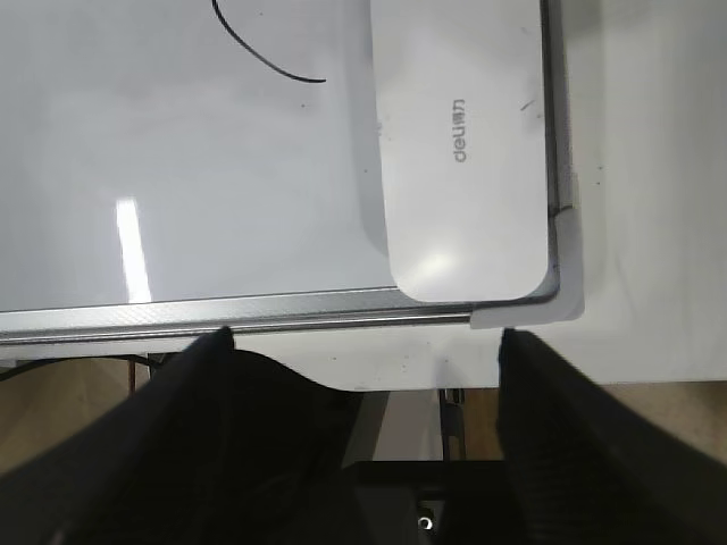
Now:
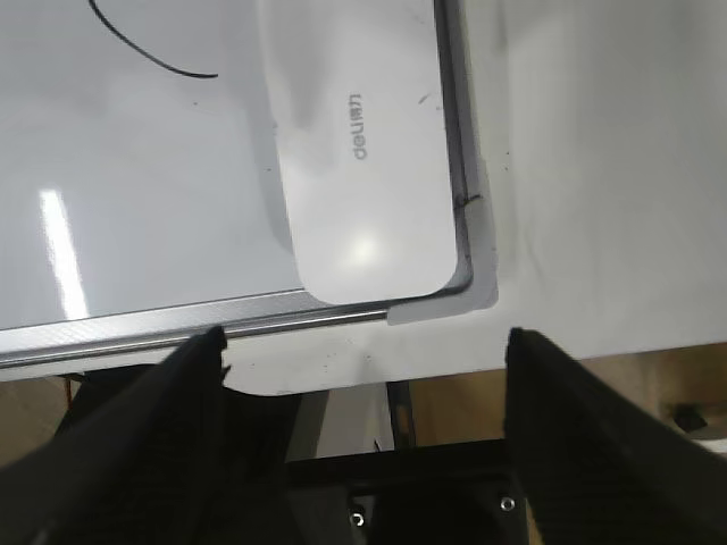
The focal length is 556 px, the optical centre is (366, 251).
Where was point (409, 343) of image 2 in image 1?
[488, 350]
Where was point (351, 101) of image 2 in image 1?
[455, 106]
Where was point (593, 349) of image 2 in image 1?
[680, 371]
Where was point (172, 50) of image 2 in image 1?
[285, 56]
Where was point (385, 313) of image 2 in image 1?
[468, 317]
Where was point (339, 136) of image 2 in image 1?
[439, 140]
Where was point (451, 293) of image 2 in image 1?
[536, 302]
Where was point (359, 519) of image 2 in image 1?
[427, 523]
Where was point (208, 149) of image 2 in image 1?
[310, 149]
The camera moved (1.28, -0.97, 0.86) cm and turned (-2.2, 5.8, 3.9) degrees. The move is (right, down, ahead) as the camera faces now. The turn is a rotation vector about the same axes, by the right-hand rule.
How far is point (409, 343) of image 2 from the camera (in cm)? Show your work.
Same point in image 1: (488, 350)
Lens distortion: small
Corrected for the turn = (488, 350) rotated by (2.2, -5.8, -3.9) degrees = (435, 320)
Parallax in x = 435 - 409 = 26 px
Pixels from centre = 435 - 366 = 69 px
Depth = (focal length · move right - pixels from centre · move ahead) / parallax = (556 · 1.28 - 69 · 0.86) / 26 = (711.68 - 59.34) / 26 = 652.34 / 26 = 25.1 cm
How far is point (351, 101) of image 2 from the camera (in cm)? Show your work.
Same point in image 1: (455, 106)
Lens distortion: small
Corrected for the turn = (455, 106) rotated by (2.2, -5.8, -3.9) degrees = (388, 81)
Parallax in x = 388 - 351 = 37 px
Pixels from centre = 388 - 366 = 22 px
Depth = (focal length · move right - pixels from centre · move ahead) / parallax = (556 · 1.28 - 22 · 0.86) / 37 = (711.68 - 18.92) / 37 = 692.76 / 37 = 18.7 cm
